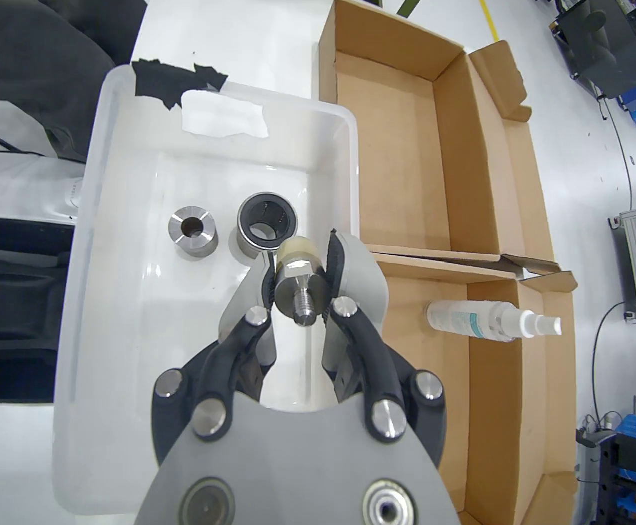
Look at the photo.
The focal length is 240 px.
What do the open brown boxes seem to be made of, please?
Brown cardboard
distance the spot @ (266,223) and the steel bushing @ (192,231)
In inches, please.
2.7in.
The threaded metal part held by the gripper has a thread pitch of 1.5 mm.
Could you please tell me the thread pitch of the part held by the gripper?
The thread pitch of the held part is 1.5 mm.
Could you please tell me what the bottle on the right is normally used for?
It is normally used for holding and dispensing a liquid.
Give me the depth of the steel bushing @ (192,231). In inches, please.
8.3in.
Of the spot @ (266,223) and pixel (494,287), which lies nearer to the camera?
The spot @ (266,223).
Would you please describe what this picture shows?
A gripper holds a threaded metal part over a white plastic tub containing two cylindrical metal parts, with open cardboard boxes and a bottle to the right.
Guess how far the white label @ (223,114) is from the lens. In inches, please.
7.9in.
